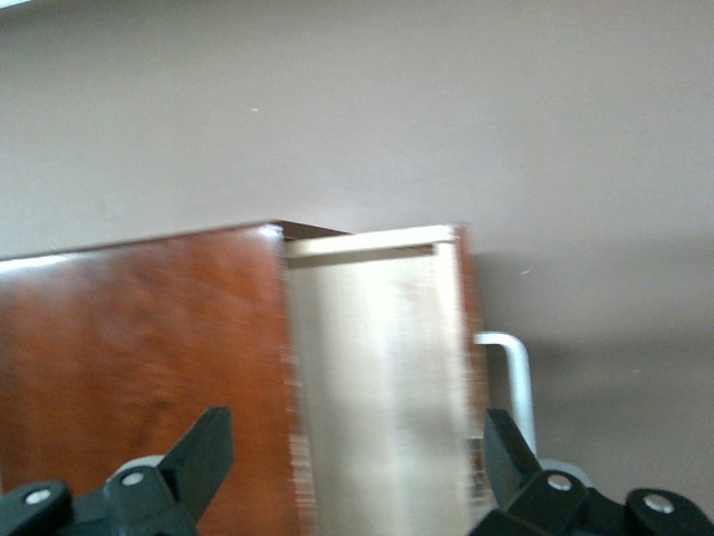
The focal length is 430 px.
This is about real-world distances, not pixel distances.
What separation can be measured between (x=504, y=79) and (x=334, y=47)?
0.189 m

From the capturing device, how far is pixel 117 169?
547 mm

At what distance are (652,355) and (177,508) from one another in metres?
0.466

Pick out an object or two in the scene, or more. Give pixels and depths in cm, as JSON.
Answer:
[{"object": "tray", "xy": [374, 369], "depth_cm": 34.4}]

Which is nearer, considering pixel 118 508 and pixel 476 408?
pixel 118 508

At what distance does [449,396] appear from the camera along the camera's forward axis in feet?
1.139

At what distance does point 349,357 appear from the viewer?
0.337 m

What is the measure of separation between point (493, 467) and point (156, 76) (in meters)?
0.579

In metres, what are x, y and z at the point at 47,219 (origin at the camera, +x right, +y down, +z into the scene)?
(-0.420, -0.072, 0.575)

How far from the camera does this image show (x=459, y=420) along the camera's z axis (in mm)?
343

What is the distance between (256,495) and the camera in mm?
293

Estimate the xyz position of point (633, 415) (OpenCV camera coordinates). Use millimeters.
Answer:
(272, 143, 428)

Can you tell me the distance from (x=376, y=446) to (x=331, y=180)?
28.4 cm

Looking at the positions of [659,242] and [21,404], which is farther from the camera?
[659,242]

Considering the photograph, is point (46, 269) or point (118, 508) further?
point (46, 269)

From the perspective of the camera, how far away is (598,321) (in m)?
0.431

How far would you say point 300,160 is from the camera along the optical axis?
19.41 inches

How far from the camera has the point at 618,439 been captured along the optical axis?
43.2 cm
